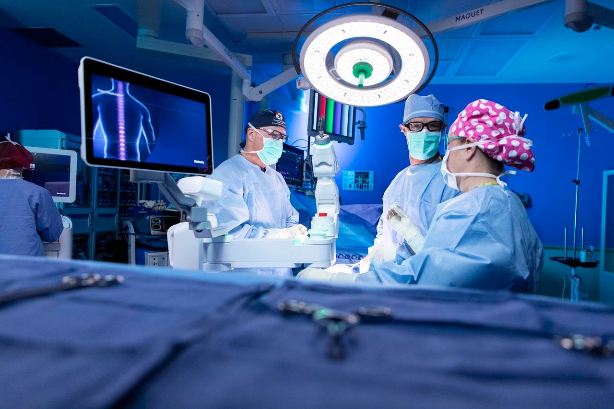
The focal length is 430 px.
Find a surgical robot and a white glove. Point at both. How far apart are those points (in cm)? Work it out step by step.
Surgical robot: at (262, 251), depth ≈ 177.0 cm
White glove: at (326, 275), depth ≈ 157.9 cm
Difference in the image plane ≈ 26.2 cm
Depth difference = 177.0 - 157.9 = 19.1 cm
Straight-line distance = √(difference in the image plane² + depth difference²) = √(26.2² + 19.1²) = 32.4 cm
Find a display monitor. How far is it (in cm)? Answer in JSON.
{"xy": [143, 121], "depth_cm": 139.3}
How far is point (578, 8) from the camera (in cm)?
201.1
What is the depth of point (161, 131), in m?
1.439
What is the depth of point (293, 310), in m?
0.841
